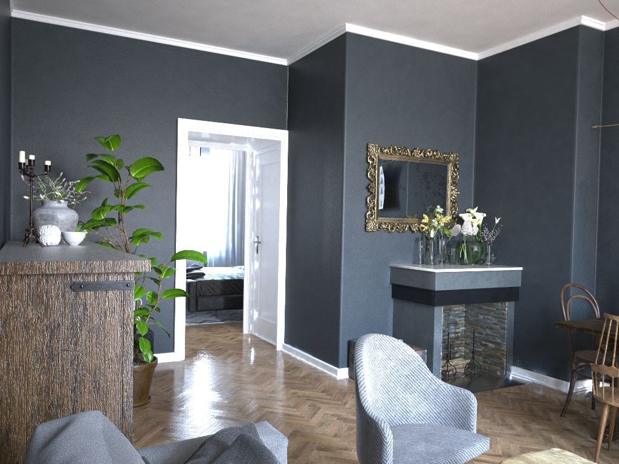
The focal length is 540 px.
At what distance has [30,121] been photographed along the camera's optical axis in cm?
444

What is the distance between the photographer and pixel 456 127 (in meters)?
5.14

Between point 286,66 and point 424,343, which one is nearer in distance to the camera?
point 424,343

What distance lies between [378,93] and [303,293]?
1982mm

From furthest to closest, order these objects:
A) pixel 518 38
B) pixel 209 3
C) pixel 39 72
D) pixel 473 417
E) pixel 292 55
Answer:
pixel 292 55 > pixel 518 38 > pixel 39 72 > pixel 209 3 > pixel 473 417

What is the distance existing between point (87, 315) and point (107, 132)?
3418mm

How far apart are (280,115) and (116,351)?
4.12m

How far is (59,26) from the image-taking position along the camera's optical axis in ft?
14.8

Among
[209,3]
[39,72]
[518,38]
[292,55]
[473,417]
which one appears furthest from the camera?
[292,55]

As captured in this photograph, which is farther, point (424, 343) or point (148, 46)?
point (148, 46)

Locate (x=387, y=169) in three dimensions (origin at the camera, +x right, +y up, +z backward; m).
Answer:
(0.69, 0.63, -4.75)

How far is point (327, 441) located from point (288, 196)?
283 centimetres

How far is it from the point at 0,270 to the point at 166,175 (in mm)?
3521

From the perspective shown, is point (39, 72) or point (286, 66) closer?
point (39, 72)

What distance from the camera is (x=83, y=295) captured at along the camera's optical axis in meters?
1.70

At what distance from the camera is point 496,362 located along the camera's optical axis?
4.85 meters

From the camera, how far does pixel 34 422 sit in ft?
5.41

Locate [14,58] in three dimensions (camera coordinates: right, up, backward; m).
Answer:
(-2.41, 1.49, -4.37)

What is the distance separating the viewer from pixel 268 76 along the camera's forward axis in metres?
5.43

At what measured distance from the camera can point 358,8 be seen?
4180 millimetres

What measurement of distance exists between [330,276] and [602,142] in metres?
2.51

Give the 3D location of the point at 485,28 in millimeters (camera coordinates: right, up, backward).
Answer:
(1487, 1795, -4538)

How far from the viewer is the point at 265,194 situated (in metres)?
6.11
